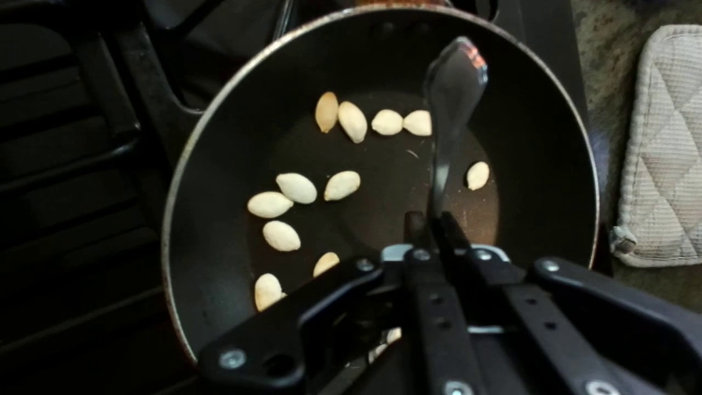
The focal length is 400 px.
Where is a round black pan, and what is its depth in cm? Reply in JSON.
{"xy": [362, 52], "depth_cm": 18.8}
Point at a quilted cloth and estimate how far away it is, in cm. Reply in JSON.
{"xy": [656, 232], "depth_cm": 34.0}
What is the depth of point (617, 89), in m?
0.320
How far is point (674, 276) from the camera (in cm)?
37.4
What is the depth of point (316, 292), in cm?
10.7
